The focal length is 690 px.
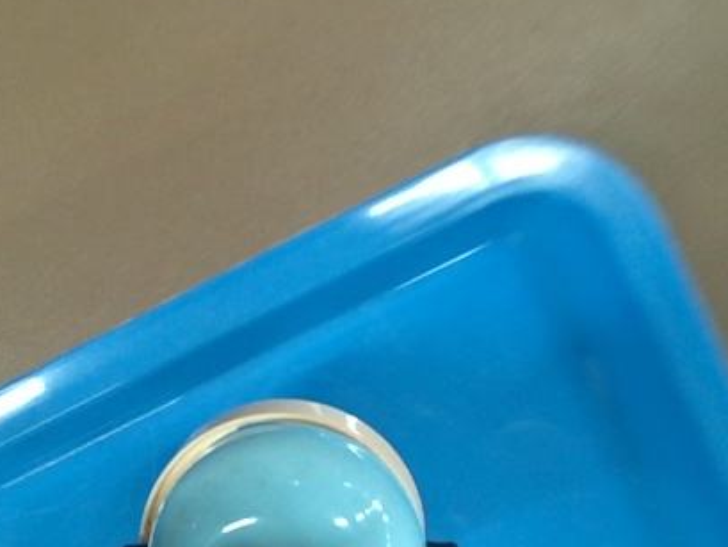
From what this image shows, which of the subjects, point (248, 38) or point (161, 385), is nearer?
point (161, 385)

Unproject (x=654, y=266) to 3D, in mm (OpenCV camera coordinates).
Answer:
(74, -2, 179)

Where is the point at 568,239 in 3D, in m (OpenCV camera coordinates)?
(0.055, -0.009, 0.190)

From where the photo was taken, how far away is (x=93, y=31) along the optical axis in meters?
0.203

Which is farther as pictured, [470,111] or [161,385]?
[470,111]

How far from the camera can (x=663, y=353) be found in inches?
7.02

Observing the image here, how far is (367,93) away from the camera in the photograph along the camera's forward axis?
0.209 metres

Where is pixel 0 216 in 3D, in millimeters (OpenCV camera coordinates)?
(-107, -17, 199)

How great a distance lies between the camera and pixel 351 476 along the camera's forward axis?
132 millimetres

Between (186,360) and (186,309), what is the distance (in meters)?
0.014

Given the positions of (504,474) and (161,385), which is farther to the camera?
(504,474)

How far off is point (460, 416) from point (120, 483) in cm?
10.2

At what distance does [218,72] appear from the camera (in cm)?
20.5

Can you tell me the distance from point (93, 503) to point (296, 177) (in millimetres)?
113

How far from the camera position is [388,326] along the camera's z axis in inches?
8.00

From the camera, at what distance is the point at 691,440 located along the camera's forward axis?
18.1cm

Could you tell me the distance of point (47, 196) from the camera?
20.1 centimetres

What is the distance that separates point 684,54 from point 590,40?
2.9cm

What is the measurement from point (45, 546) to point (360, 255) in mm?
127

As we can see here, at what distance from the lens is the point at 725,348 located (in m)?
0.215
